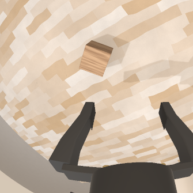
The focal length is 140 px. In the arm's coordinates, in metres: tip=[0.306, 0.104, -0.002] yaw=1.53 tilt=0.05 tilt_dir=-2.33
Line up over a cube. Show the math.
Cube: pixel (95, 58)
Where the gripper would land: (127, 84)
Offset right in the image: about -0.037 m
Offset up in the image: about 0.050 m
Image right, in the arm's axes = (cos(yaw), sin(yaw)) = (cos(1.53), sin(1.53)) = (0.041, 0.999)
Image up, in the arm's axes = (-sin(yaw), cos(yaw)) = (-0.999, 0.041)
Move = offset right * image right + offset up * image up = -0.037 * (0.041, 0.999) + 0.050 * (-0.999, 0.041) = (-0.051, -0.035) m
New position = tip + move = (0.306, 0.104) + (-0.051, -0.035) = (0.255, 0.069) m
Length of the move = sqrt((-0.051)^2 + (-0.035)^2) = 0.062 m
Lined up already (within 0.02 m)? 0.062 >= 0.02, so no
